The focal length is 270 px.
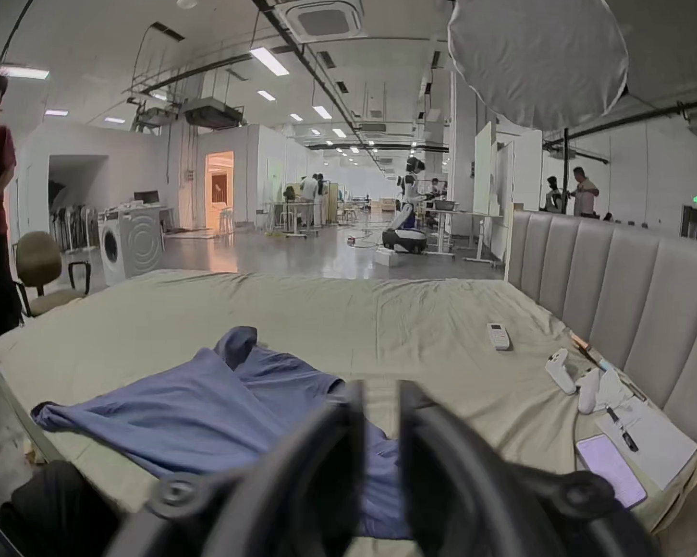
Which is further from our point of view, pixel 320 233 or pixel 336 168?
pixel 336 168

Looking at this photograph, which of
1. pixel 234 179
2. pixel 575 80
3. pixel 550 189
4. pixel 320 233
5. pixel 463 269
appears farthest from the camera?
pixel 234 179

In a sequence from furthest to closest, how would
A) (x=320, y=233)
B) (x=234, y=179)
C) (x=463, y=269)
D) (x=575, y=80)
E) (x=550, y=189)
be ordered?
1. (x=234, y=179)
2. (x=320, y=233)
3. (x=550, y=189)
4. (x=463, y=269)
5. (x=575, y=80)

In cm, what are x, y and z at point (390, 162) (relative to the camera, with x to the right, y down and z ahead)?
(114.8, -333.8, 730.8)

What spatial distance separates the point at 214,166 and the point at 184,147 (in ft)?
3.739

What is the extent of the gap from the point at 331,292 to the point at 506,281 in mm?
812

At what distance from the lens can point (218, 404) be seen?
1.448 ft

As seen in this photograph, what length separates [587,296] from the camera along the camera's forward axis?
0.565m

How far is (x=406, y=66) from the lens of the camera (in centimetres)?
599.6

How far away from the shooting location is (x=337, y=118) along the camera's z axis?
727.2 centimetres

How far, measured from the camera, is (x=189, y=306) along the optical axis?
889mm

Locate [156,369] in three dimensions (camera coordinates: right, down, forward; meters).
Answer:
(-0.454, 0.213, 0.519)

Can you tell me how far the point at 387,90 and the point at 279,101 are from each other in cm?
337.3

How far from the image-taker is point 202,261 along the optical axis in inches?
151.74

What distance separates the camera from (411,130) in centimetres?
737.4

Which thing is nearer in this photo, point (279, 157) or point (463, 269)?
point (463, 269)

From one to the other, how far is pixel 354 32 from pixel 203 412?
4282 millimetres

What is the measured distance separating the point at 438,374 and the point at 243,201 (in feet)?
25.421

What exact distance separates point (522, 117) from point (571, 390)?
1.239 metres

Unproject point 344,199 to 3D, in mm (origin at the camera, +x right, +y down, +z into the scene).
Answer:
(-138, -2270, 7600)

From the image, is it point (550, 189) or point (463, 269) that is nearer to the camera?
point (463, 269)

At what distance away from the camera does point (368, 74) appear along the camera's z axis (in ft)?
21.920

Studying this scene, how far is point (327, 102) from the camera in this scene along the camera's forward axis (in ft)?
22.702
